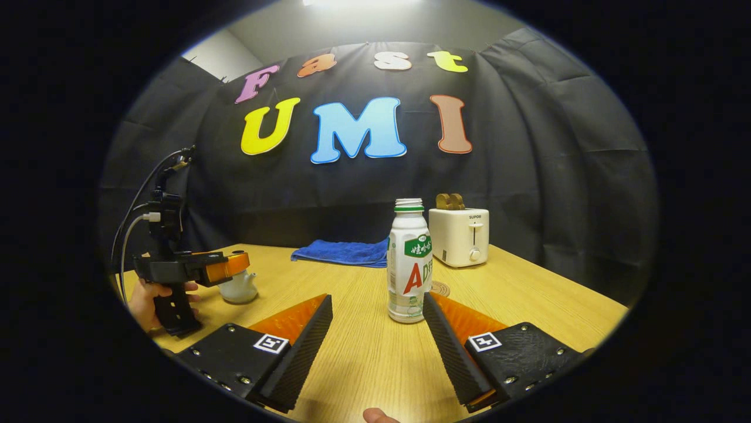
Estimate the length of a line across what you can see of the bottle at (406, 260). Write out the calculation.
Real span ≈ 5.9 cm
Edges: (387, 260), (432, 260)
Span in the image = 432 − 387 = 45 px
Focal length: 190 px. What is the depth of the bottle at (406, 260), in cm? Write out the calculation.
Depth = focal length × real span / span in the image = 190 × 5.9 / 45 = 24.9 cm
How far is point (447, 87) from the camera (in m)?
0.592
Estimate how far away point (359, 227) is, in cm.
65.6
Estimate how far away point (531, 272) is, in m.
0.321
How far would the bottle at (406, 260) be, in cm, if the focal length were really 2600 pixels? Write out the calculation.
Depth = focal length × real span / span in the image = 2600 × 5.9 / 45 = 340.9 cm
